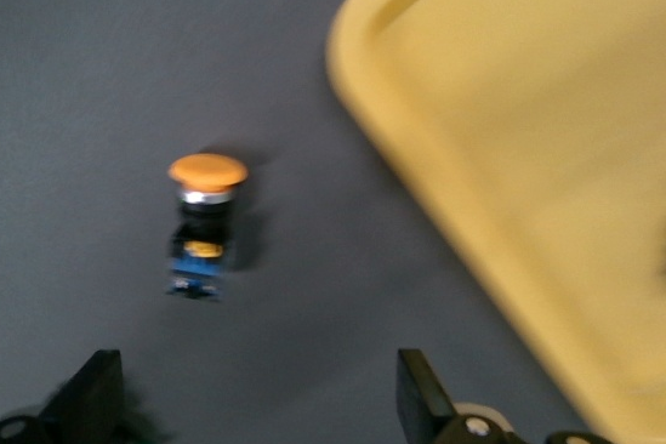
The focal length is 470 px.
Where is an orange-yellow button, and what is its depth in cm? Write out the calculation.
Position in the image: (206, 174)
Opposite edges: (169, 173), (246, 173)
Span in the image = 246 - 169 = 77 px
Real span ≈ 4.2 cm
Distance from the camera = focal length × real span / span in the image = 470 × 4.2 / 77 = 25.6 cm
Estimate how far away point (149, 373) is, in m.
0.332
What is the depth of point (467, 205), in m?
0.250
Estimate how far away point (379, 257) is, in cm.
28.9
